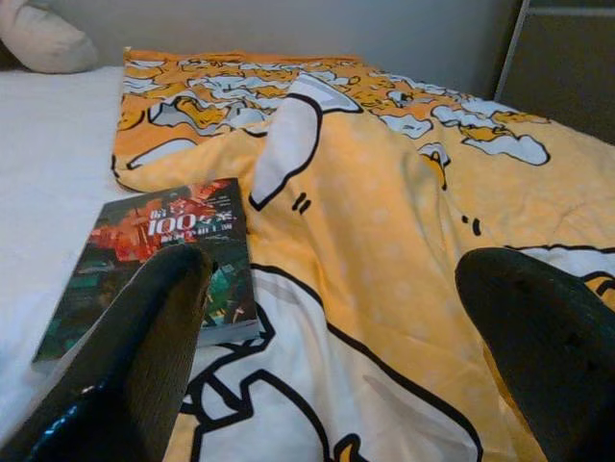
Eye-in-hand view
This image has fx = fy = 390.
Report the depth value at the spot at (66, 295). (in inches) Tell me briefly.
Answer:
The camera is 11.2 inches from the spot at (66, 295).
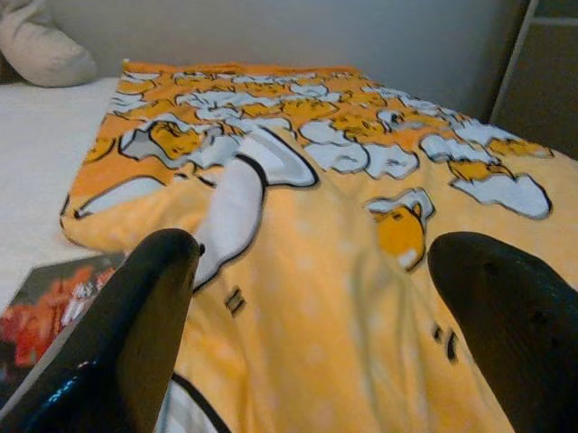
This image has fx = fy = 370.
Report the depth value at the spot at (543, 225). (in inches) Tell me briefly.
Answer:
The camera is 16.5 inches from the spot at (543, 225).
